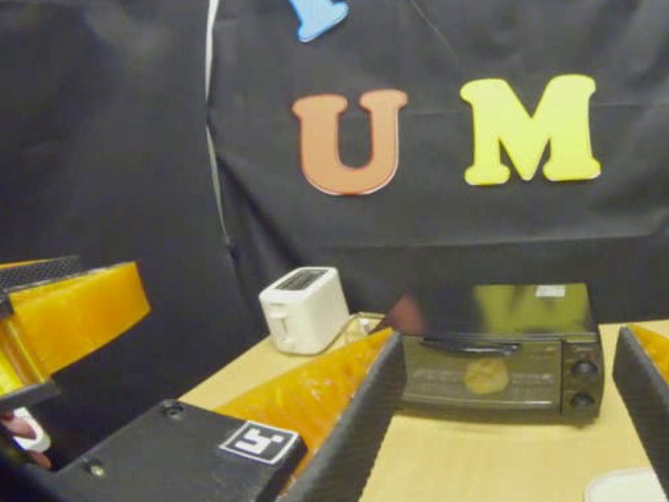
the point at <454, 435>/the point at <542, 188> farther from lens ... The point at <542, 188>
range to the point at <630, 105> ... 0.76 m
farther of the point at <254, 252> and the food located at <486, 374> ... The point at <254, 252>
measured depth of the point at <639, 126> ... 0.77 m
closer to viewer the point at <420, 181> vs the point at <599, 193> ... The point at <599, 193>
